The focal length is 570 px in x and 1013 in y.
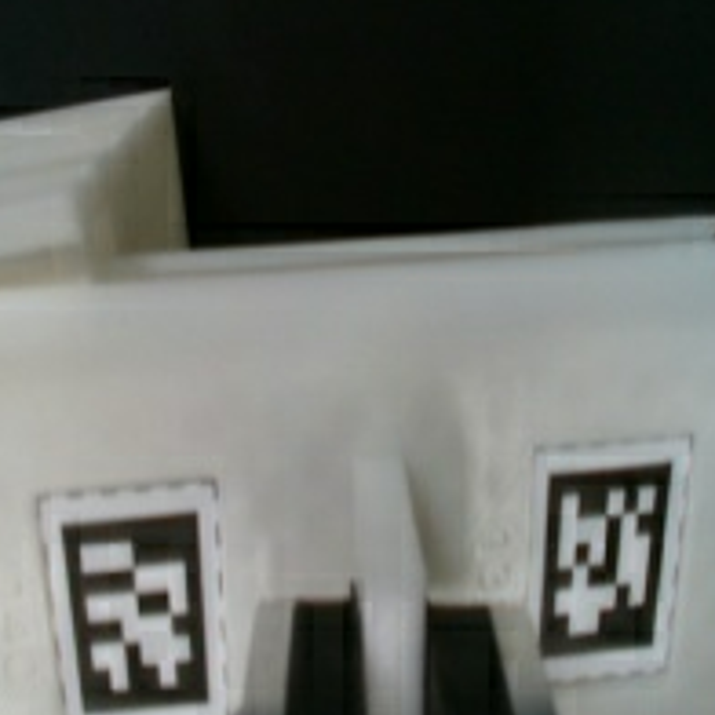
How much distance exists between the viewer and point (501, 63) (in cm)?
13.1

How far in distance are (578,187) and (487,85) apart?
1.07 inches

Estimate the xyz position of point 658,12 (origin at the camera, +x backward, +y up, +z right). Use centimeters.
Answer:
(-13.1, 4.4, 6.8)

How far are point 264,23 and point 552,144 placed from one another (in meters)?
0.068

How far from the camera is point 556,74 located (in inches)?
5.22

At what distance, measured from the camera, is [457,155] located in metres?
0.135

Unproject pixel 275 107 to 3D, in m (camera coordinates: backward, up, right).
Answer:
(-0.129, 0.032, -0.019)

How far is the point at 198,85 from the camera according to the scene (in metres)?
0.127

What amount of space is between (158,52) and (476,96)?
0.233 feet

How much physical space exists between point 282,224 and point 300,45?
0.076 feet

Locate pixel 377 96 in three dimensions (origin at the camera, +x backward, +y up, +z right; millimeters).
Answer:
(-130, 33, 5)

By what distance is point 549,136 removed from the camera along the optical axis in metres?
0.136

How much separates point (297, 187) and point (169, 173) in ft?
0.093

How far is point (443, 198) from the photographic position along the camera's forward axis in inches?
5.37

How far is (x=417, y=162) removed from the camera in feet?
0.440

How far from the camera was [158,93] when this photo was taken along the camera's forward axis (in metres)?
0.125

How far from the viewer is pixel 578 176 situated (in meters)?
0.138
